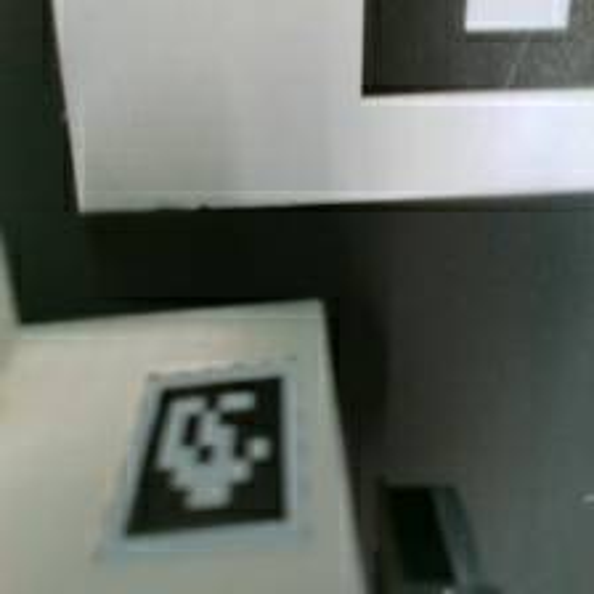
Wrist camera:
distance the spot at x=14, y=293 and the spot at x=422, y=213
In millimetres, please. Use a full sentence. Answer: The distance of the spot at x=14, y=293 from the spot at x=422, y=213 is about 82 mm.
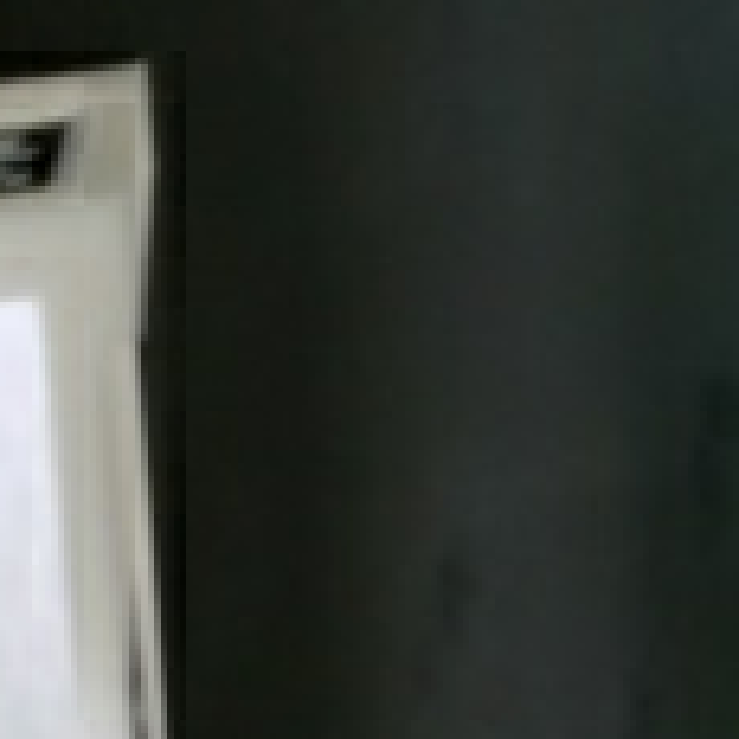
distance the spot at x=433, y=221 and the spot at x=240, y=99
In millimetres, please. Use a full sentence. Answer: The distance of the spot at x=433, y=221 from the spot at x=240, y=99 is about 27 mm.
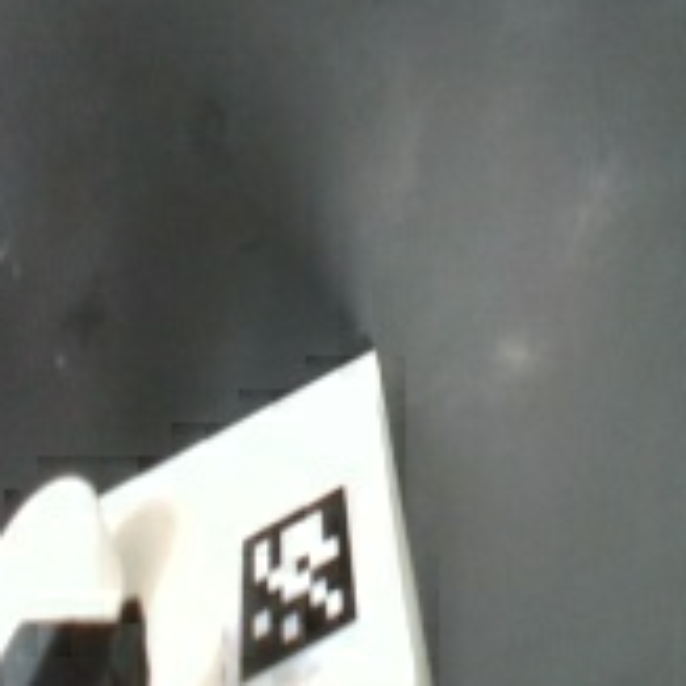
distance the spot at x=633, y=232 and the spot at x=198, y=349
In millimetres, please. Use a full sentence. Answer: The distance of the spot at x=633, y=232 from the spot at x=198, y=349 is about 92 mm.
